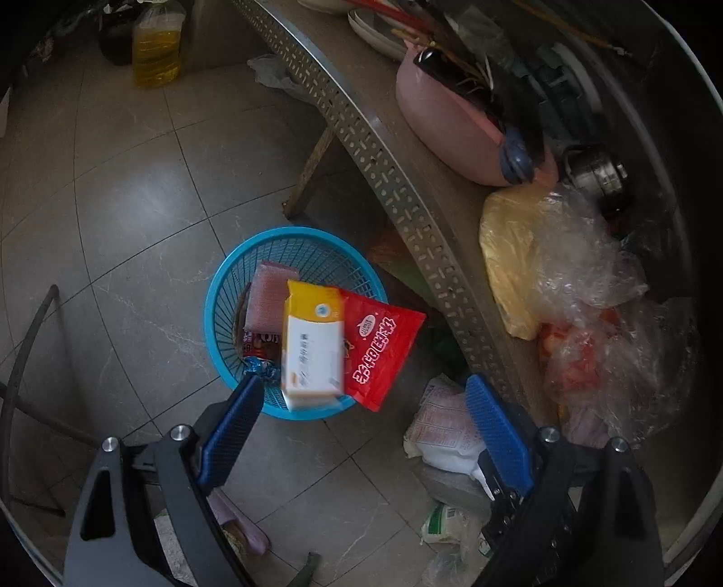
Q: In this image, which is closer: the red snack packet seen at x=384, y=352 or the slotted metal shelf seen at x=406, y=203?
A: The slotted metal shelf
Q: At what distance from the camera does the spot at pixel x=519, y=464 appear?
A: 0.062 m
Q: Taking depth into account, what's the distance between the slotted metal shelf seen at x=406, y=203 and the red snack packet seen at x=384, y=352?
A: 0.174 m
